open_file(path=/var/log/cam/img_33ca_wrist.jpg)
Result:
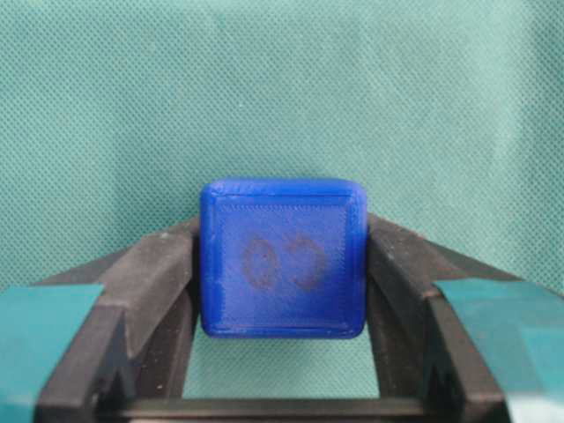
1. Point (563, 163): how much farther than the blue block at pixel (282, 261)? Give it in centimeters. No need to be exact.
5 cm.
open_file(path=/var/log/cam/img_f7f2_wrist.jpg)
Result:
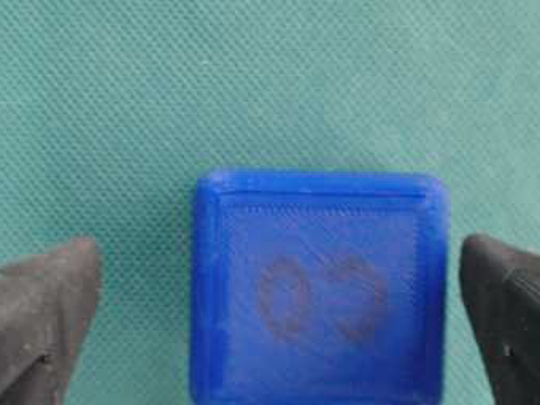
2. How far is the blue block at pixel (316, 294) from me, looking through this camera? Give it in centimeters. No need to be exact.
15 cm.
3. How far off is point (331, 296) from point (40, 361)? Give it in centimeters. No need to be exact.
4 cm.
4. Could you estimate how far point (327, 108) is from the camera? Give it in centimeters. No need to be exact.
20 cm.
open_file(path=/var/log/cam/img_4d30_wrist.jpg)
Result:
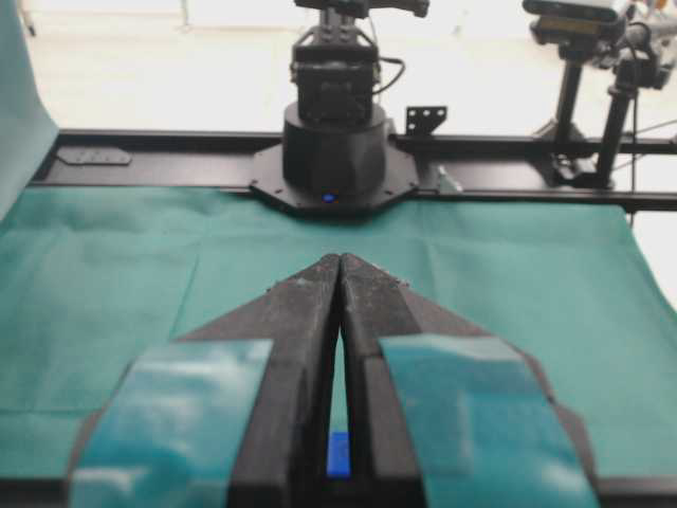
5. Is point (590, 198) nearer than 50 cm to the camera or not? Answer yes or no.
No.
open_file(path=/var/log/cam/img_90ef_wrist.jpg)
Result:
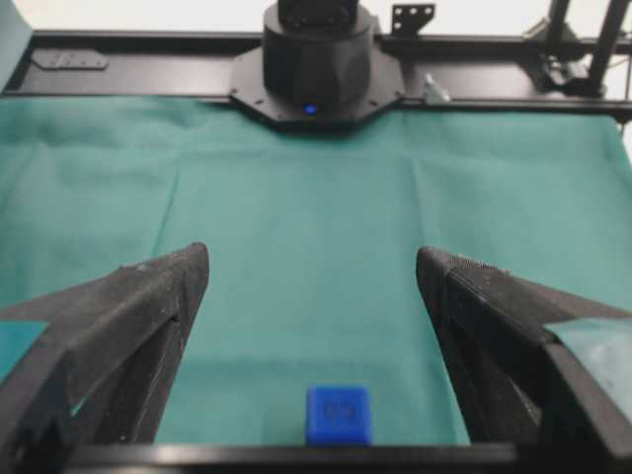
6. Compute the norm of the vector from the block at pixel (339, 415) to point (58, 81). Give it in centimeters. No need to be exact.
59 cm.
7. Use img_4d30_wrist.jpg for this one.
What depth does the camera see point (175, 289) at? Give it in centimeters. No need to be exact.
14 cm.
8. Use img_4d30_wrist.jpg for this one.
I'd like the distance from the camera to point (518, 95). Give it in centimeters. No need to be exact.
300 cm.
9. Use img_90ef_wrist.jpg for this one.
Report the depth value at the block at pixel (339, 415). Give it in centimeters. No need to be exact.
39 cm.
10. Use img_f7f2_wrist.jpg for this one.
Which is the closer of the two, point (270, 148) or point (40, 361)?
Point (40, 361).
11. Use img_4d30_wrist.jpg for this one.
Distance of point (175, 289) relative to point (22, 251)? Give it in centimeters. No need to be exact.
62 cm.
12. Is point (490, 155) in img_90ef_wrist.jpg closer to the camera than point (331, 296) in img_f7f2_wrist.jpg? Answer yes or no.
No.
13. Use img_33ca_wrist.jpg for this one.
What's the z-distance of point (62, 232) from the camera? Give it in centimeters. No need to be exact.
17 cm.
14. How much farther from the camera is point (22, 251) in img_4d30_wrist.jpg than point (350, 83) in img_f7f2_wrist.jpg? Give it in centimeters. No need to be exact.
50 cm.
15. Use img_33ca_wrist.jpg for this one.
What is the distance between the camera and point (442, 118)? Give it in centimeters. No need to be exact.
17 cm.
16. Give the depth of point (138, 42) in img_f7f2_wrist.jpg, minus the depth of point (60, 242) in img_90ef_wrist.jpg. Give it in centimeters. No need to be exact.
-36 cm.
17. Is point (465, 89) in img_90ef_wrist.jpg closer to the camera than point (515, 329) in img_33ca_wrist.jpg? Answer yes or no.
No.
